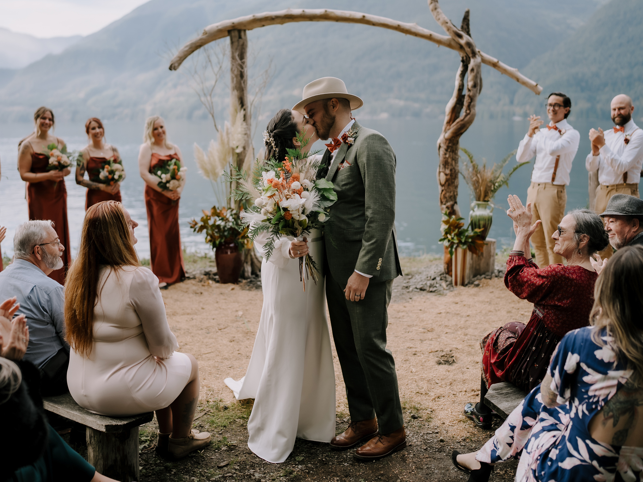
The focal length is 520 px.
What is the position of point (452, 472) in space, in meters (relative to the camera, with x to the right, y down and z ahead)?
(0.73, 1.29, 2.91)

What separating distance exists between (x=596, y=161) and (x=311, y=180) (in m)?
4.96

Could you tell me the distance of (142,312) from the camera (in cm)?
252

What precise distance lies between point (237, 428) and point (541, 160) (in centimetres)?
511

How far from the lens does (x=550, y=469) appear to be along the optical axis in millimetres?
1927

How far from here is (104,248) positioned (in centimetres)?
250

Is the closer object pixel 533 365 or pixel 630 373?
pixel 630 373

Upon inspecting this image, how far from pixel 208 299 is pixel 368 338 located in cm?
401

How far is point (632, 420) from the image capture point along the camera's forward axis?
1.81m

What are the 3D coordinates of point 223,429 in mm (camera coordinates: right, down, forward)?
(-639, 1234, 3389)

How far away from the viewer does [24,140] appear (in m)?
6.27

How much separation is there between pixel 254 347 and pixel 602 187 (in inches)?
189

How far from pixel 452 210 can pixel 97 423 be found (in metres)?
5.81

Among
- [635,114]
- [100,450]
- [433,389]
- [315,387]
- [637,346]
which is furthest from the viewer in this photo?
[635,114]

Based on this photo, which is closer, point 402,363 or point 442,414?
point 442,414

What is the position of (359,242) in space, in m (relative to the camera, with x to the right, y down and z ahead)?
(0.21, 0.01, 2.97)

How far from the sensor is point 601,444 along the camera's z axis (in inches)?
72.7

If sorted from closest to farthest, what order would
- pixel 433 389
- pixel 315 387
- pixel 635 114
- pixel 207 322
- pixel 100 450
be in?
pixel 100 450
pixel 315 387
pixel 433 389
pixel 207 322
pixel 635 114

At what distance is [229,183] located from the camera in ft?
24.5

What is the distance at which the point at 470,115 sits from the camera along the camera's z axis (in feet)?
22.9

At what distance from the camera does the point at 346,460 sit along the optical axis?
3.05 meters

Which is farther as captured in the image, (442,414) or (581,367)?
(442,414)

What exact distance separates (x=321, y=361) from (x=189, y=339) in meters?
2.42
